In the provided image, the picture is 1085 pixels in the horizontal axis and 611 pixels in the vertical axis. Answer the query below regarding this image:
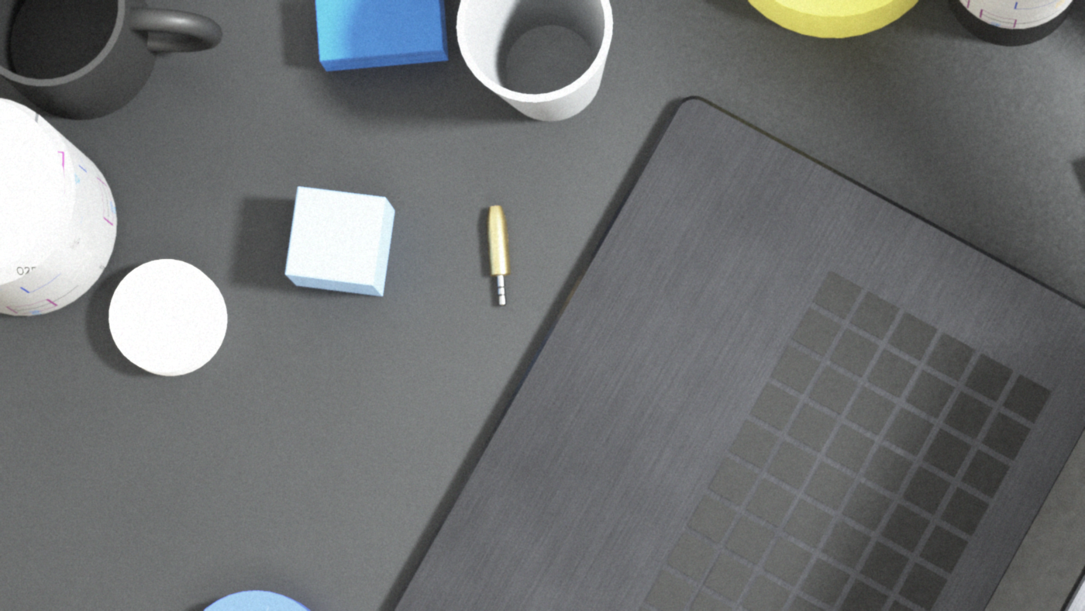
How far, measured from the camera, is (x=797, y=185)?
1.663m

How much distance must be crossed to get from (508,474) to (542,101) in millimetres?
178

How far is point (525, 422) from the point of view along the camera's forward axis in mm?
1658

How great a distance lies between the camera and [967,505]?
163.8cm

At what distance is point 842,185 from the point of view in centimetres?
166.1

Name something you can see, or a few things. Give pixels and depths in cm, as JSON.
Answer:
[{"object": "cup", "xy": [537, 51], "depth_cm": 168.7}, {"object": "mug", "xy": [80, 39], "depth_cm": 170.2}]

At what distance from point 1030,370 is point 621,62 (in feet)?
0.757

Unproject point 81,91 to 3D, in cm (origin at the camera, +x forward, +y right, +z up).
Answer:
(164.3, -20.3, 9.4)

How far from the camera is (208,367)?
1683 millimetres

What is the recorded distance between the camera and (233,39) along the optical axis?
5.582 ft

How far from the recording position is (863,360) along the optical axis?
1650 mm

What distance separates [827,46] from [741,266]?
0.109 meters

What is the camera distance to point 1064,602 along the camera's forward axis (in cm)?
143.3

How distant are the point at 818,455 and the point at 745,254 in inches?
3.75

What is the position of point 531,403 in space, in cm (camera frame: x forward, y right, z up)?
(165.9, -0.5, -4.4)
